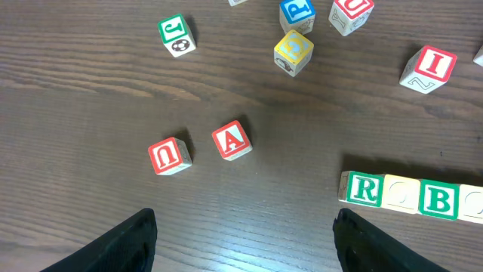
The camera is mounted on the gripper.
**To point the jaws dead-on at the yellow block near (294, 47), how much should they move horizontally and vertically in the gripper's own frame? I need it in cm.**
5.3 cm right / 4.3 cm up

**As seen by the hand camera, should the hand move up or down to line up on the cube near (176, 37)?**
up

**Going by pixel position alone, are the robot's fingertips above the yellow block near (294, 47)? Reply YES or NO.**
NO

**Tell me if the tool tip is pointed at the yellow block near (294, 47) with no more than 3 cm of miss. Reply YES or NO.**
NO

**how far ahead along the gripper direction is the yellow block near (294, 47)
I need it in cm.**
around 19.4 cm

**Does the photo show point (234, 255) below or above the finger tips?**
below

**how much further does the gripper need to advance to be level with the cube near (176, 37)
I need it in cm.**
around 22.1 cm

